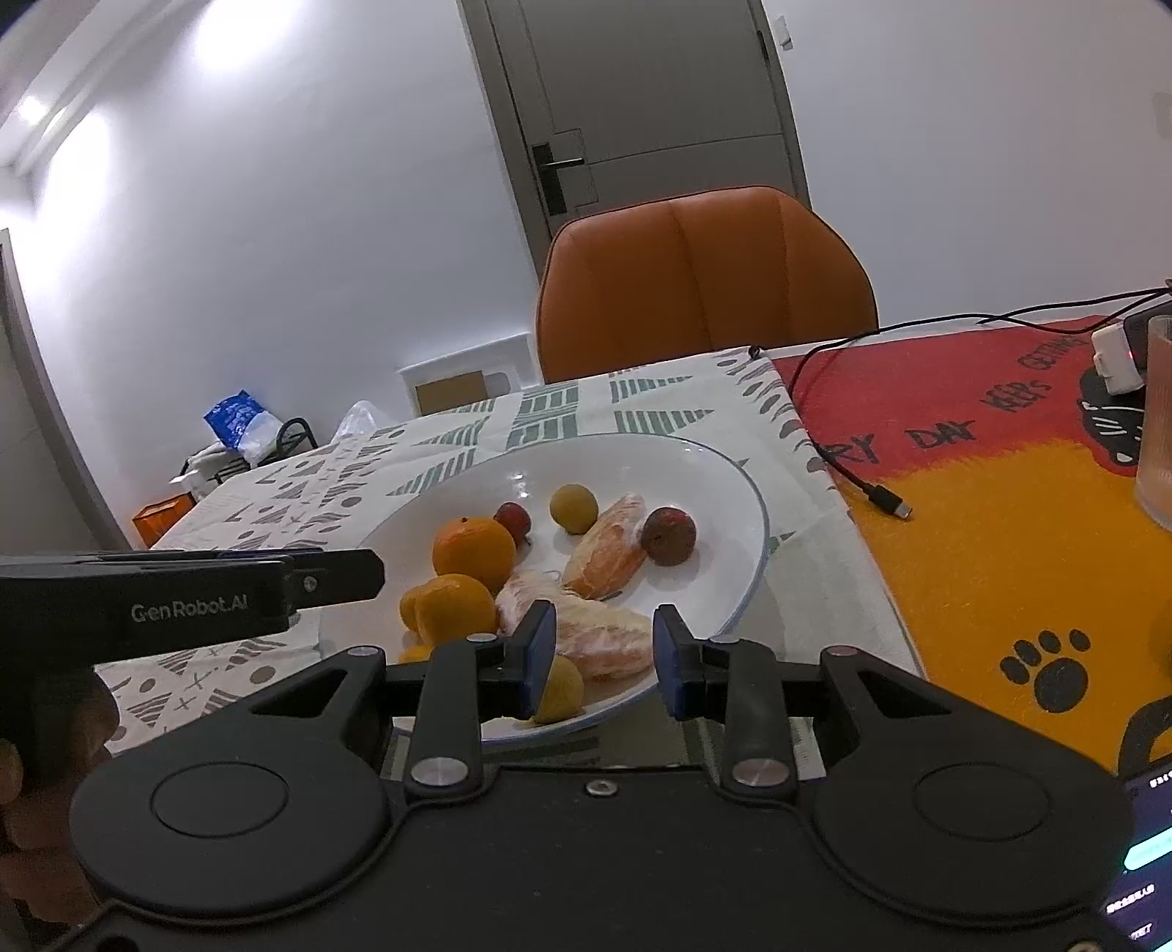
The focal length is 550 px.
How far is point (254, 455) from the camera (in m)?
1.715
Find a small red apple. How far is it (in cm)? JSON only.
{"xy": [510, 513], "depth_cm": 29.8}
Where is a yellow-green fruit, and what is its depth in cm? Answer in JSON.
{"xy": [571, 507], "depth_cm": 29.5}
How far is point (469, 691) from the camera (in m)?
0.076
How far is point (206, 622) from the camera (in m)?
0.099
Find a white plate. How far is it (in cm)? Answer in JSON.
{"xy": [669, 471], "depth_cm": 28.8}
